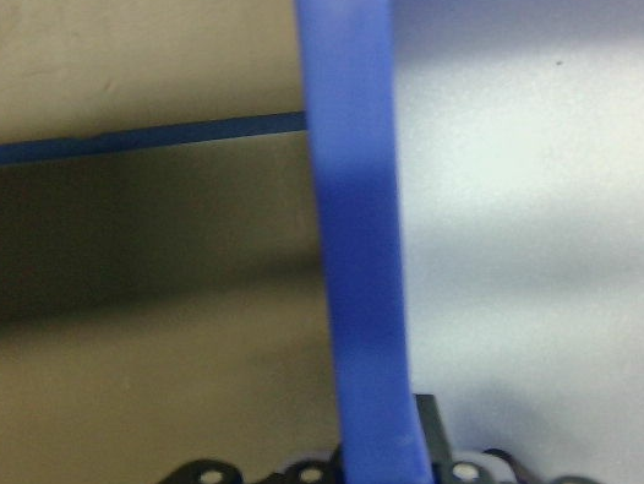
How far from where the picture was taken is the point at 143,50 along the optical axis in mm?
280

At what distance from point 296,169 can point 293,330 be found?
3.58 inches

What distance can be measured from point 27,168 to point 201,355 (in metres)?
0.131

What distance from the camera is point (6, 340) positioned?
11.91 inches

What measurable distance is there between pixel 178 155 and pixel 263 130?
0.149ft

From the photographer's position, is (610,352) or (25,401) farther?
(25,401)

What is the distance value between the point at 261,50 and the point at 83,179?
11.0cm

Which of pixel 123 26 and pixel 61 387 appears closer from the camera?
pixel 123 26

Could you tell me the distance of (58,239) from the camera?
0.967ft

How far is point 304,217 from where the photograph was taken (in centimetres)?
30.9

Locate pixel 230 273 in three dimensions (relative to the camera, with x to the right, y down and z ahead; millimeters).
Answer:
(-50, 17, 311)

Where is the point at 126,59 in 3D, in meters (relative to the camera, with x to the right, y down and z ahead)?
(-0.095, -0.089, 0.280)

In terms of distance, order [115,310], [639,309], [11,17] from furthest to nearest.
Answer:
1. [115,310]
2. [11,17]
3. [639,309]

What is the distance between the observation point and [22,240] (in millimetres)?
293

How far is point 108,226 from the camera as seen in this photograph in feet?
0.973

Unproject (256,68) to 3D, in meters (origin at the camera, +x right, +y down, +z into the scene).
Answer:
(-0.033, -0.088, 0.288)

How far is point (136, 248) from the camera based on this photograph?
0.987 ft

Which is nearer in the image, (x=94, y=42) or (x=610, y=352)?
(x=610, y=352)

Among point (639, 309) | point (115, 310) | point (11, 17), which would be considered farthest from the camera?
point (115, 310)

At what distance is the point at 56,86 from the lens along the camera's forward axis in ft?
0.913

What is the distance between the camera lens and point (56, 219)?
11.52 inches

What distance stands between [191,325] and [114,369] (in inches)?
1.90

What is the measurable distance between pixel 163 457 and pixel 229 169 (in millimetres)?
171
